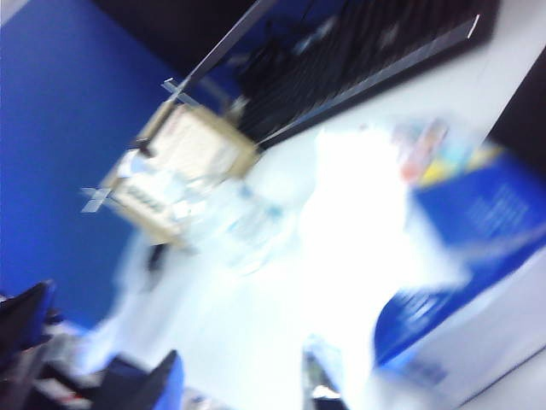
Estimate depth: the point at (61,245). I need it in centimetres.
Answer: 69
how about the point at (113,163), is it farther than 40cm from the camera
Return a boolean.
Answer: true
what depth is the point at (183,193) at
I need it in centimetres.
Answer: 39
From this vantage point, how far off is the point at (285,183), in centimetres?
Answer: 46
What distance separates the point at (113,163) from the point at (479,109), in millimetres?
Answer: 663
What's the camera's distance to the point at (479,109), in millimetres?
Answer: 280
